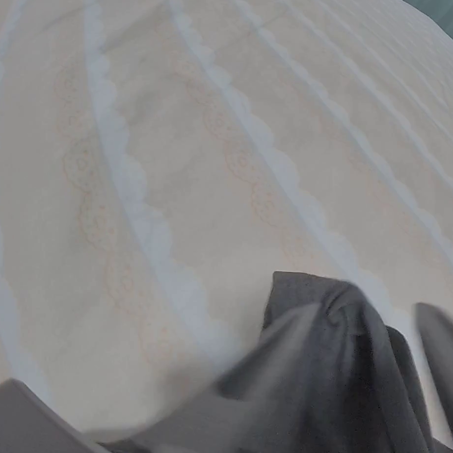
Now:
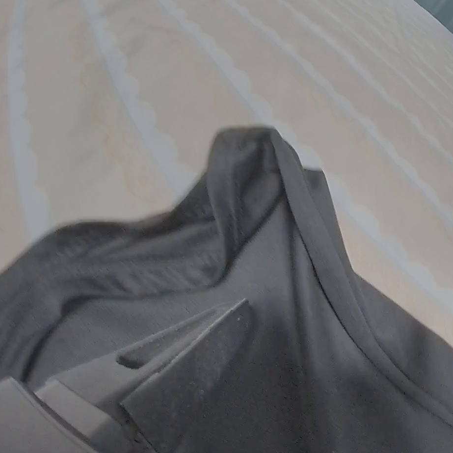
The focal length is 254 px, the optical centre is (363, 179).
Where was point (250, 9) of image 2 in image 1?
[293, 51]
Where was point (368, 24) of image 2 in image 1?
[416, 72]
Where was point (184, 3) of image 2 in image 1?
[213, 38]
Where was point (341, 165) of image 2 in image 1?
[406, 292]
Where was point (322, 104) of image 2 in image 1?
[382, 199]
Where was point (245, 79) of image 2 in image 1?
[290, 167]
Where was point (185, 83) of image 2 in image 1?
[211, 176]
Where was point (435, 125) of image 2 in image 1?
out of view
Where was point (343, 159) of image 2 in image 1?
[408, 283]
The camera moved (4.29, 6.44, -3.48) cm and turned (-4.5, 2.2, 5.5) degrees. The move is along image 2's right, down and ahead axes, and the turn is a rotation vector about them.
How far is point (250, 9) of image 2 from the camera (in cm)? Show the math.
Same point in image 1: (293, 51)
Lens distortion: too large to triangulate
Depth: about 24.3 cm
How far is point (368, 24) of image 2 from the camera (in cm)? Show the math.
Same point in image 1: (416, 72)
Lens distortion: too large to triangulate
Depth: about 40.5 cm
